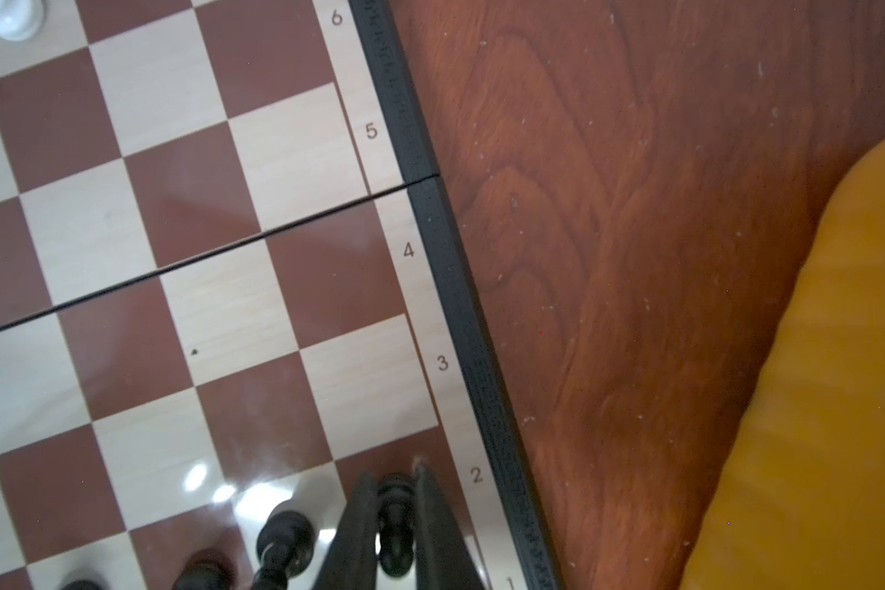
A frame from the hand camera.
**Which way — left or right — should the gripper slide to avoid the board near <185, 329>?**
right

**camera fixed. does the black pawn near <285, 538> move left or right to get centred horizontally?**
right

